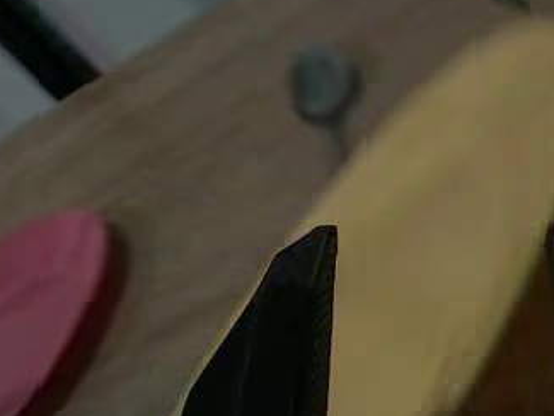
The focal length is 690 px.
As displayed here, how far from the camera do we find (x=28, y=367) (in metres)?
0.35

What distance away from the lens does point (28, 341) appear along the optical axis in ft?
1.20

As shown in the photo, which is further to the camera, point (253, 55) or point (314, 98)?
point (253, 55)

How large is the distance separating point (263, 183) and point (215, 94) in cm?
14.8

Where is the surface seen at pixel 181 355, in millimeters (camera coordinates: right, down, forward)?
(-36, 57, 279)

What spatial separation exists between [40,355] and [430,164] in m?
0.22

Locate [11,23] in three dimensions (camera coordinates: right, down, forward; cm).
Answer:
(-32.3, -22.9, 88.0)

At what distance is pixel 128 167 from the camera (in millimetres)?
463

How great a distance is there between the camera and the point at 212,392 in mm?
76

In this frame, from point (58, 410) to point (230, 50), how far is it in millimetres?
279

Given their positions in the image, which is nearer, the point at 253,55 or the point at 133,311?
the point at 133,311

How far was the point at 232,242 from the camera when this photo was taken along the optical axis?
1.019 feet

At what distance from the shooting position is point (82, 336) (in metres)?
0.34

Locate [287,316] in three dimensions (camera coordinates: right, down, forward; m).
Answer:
(0.001, 0.013, 0.083)

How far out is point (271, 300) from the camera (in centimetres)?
8.5

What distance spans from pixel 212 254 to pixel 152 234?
6.4cm

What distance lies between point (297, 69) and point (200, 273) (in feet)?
0.42

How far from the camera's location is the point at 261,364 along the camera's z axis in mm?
77

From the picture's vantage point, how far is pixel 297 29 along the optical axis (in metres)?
0.44

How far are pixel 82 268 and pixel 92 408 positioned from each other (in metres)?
0.10
